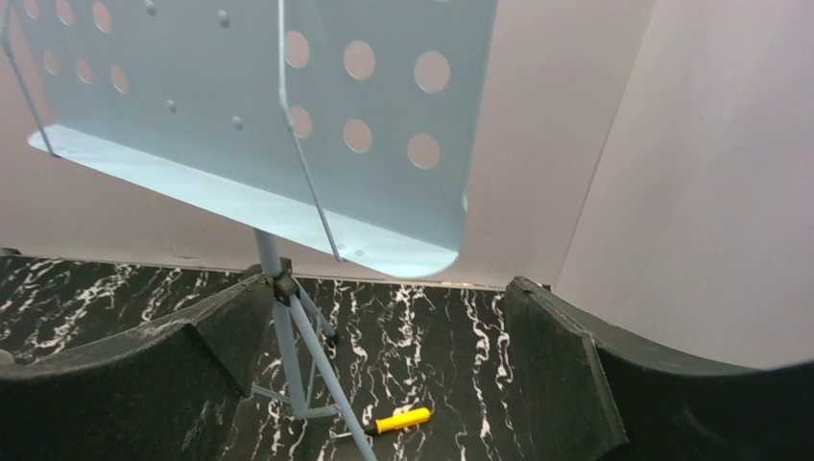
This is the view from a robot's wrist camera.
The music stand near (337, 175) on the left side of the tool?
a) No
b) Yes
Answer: b) Yes
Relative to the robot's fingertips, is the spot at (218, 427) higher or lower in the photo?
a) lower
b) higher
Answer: a) lower
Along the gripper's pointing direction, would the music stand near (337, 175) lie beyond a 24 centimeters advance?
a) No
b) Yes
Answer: a) No
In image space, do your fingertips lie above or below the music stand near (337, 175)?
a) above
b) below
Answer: b) below
